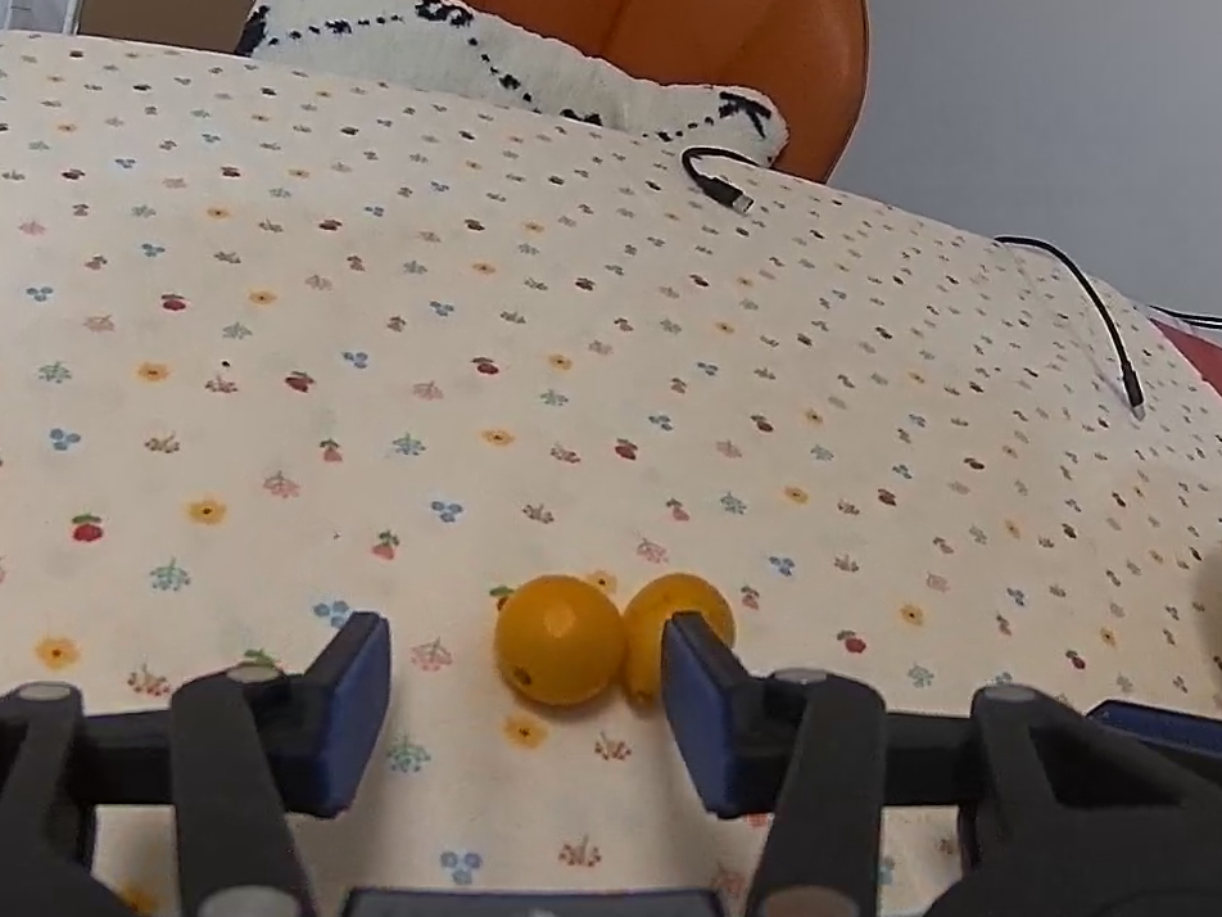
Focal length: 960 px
Q1. Width of the orange at column 559, row 641 please. [centimetres] Return JSON.
A1. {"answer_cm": 2.5}

Q2. Please tell me the depth of the orange at column 559, row 641 as seen from the camera. [centimetres] Return JSON.
A2. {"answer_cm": 17.3}

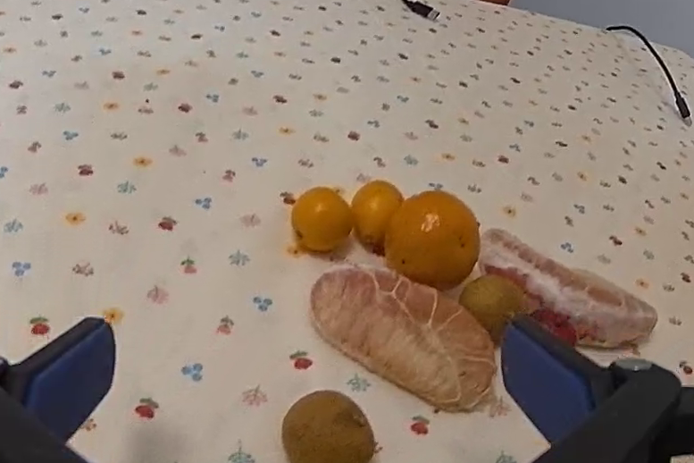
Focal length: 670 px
Q3. Width of the peeled pomelo segment at column 390, row 324 please. [centimetres] Return JSON.
A3. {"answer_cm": 3.6}

Q4. Please tell me the depth of the peeled pomelo segment at column 390, row 324 as seen from the camera. [centimetres] Return JSON.
A4. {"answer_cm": 22.9}

